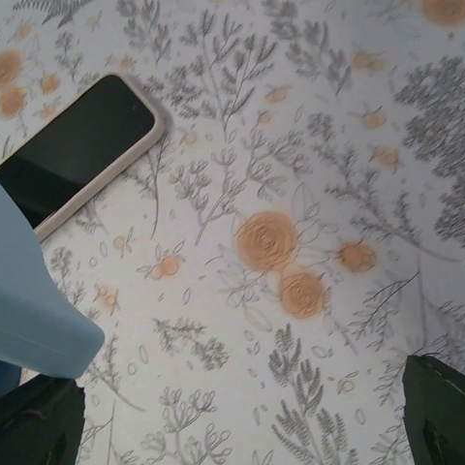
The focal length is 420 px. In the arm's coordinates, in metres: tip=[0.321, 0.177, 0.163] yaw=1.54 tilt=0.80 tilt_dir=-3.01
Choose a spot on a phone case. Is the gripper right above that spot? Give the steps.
Phone case: at (65, 212)
Going straight down, the gripper lands at: (293, 385)
Error right in the image ≈ -0.157 m
Error up in the image ≈ 0.115 m
Image right, in the arm's axes = (cos(yaw), sin(yaw)) = (cos(1.54), sin(1.54)) = (0.031, 1.000)
Image up, in the arm's axes = (-sin(yaw), cos(yaw)) = (-1.000, 0.031)
Move = error right * image right + error up * image up = -0.157 * (0.031, 1.000) + 0.115 * (-1.000, 0.031) = (-0.120, -0.153) m
New position = tip + move = (0.321, 0.177) + (-0.120, -0.153) = (0.201, 0.024) m
Length of the move = sqrt((-0.120)^2 + (-0.153)^2) = 0.194 m
Lined up (within 0.02 m)? 0.194 >= 0.02, so no
